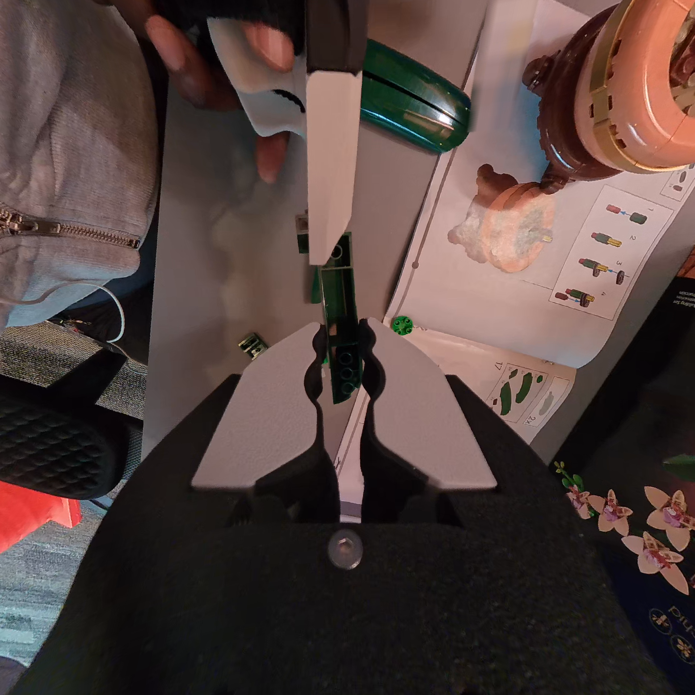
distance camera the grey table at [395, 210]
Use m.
0.200 m
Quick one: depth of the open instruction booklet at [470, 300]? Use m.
0.222 m
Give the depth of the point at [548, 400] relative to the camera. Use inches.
10.2 in
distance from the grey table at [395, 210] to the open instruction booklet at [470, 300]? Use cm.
8.7 cm
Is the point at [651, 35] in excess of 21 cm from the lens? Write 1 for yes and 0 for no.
0
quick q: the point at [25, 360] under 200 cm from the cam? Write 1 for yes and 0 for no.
1
